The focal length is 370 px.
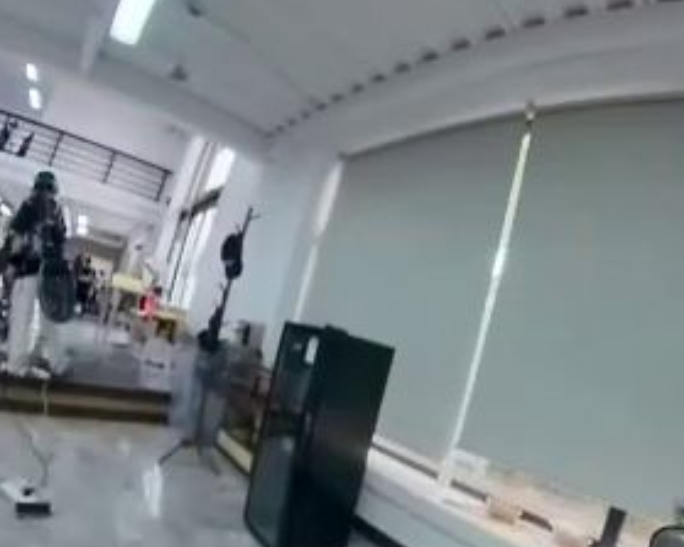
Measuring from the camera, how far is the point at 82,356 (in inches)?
130.62

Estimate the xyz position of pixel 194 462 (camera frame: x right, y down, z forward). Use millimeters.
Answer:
(-1025, 1189, 2221)

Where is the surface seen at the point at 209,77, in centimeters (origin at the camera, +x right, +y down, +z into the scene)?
(-112.1, -165.6, 309.0)

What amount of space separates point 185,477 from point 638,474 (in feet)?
7.764

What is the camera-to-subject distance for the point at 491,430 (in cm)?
151.9

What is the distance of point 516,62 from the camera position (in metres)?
1.825

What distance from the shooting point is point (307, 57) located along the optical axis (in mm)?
2626

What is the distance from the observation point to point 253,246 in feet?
11.776

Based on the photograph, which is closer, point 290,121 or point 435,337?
point 435,337

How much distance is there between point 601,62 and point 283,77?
2221 millimetres

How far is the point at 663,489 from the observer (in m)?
0.881

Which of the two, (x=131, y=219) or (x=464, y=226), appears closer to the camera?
(x=464, y=226)

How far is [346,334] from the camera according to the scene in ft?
4.949

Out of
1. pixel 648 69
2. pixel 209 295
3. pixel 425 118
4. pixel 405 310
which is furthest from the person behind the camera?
pixel 209 295

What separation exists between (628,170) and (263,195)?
123.04 inches

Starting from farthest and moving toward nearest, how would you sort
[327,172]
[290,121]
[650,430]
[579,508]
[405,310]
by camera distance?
[290,121], [327,172], [405,310], [579,508], [650,430]

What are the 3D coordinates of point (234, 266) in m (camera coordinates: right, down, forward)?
(-0.675, -0.058, 2.382)

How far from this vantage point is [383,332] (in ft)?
7.467

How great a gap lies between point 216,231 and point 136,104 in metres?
1.675

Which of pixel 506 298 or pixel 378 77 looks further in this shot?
pixel 378 77

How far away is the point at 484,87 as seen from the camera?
81.58 inches

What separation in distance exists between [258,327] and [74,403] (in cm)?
156.5

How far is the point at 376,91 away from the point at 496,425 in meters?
2.370
